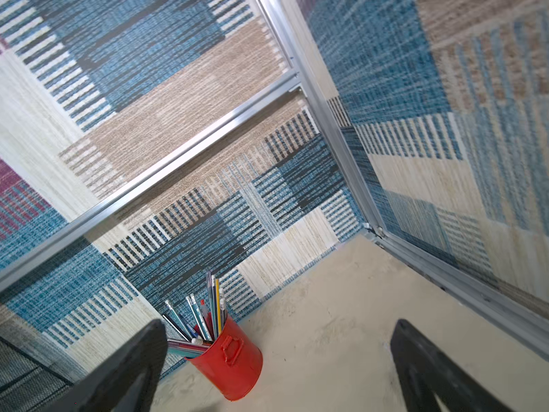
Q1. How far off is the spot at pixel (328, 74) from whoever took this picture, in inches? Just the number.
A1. 16.7

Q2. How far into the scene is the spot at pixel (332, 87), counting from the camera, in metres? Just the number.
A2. 0.433

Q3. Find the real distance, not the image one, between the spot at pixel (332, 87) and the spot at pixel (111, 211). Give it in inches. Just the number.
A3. 19.3

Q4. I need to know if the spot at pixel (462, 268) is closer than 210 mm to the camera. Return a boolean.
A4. false

